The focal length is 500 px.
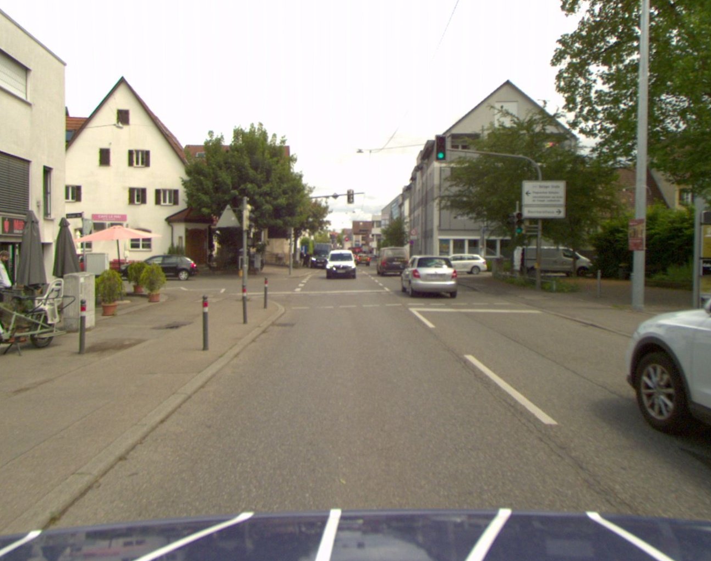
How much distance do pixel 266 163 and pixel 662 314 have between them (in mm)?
22898

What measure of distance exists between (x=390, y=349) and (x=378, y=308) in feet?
19.5

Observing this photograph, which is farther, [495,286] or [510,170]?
[510,170]

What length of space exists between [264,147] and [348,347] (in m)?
25.6

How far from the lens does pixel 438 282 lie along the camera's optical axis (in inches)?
648

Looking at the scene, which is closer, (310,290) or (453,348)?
(453,348)

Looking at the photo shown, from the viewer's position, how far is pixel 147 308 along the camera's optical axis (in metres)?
14.5

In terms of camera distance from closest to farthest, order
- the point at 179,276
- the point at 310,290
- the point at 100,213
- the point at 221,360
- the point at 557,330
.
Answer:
the point at 221,360
the point at 557,330
the point at 310,290
the point at 179,276
the point at 100,213

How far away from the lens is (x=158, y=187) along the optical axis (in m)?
32.5

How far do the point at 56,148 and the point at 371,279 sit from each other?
1738 centimetres

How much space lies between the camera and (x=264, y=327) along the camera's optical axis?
11.1 metres

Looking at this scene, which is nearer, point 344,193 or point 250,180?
point 250,180

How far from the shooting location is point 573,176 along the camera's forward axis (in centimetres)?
1973

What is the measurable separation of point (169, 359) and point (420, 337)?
4.63 meters

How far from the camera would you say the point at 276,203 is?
30.1m

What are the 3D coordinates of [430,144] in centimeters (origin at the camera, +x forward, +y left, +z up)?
(4287, -636, 1168)

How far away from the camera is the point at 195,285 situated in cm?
2381

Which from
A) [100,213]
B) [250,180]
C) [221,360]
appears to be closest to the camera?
[221,360]

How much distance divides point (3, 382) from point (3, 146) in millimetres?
9423

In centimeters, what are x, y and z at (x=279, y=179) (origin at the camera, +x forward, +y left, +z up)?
(3073, 481, 632)

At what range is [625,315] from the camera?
13.1 meters

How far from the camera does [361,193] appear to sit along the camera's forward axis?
34387 millimetres

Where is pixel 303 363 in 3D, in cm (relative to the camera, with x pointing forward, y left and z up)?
(775, 82, -128)
